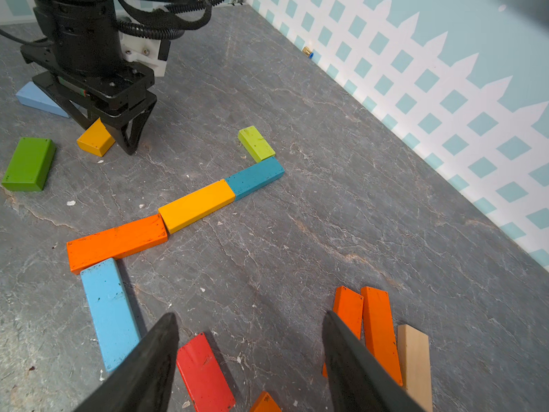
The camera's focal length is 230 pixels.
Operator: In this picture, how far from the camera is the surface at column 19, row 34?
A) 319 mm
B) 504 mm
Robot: A
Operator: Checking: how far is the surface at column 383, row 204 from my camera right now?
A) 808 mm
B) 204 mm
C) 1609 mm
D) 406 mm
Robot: D
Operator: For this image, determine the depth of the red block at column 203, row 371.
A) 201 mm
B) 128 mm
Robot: A
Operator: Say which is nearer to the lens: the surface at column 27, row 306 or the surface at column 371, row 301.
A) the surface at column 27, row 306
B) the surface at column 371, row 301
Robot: A
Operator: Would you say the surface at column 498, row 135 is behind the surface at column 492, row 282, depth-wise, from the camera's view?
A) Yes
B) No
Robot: A
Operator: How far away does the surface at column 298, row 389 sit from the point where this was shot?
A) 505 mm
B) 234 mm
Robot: B
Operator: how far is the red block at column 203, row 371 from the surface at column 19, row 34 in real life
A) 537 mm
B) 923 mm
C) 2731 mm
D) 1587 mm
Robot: A
